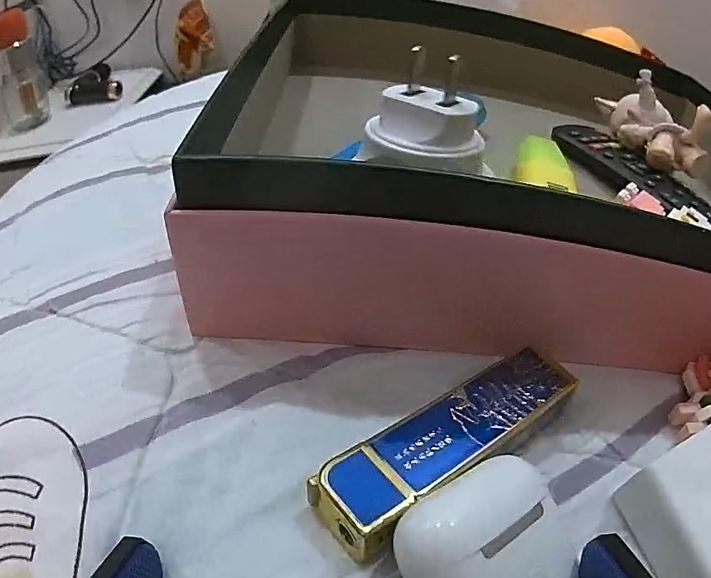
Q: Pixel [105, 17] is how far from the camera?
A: ~96 centimeters.
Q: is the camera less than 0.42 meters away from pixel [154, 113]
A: Yes.
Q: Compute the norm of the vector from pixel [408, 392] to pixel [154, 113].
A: ~22 centimeters.
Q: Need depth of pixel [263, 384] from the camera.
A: ~14 centimeters.
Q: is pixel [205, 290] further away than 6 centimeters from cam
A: Yes.
